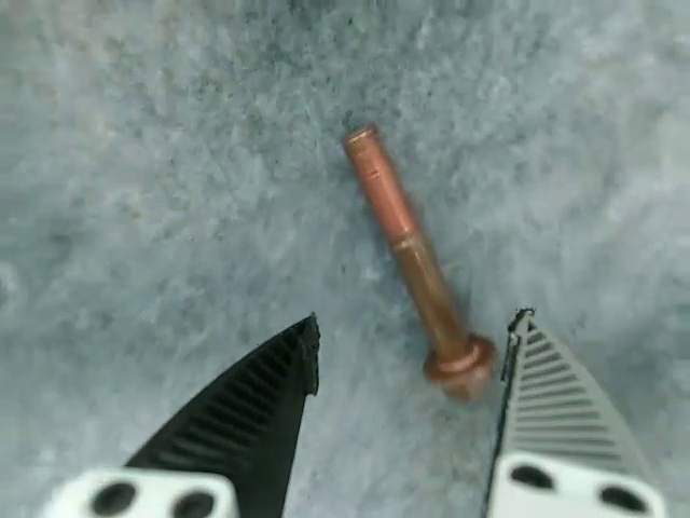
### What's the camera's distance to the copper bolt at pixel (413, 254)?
0.129 m

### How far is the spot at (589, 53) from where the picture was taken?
0.118 m

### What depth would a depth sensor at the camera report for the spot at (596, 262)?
0.133 m

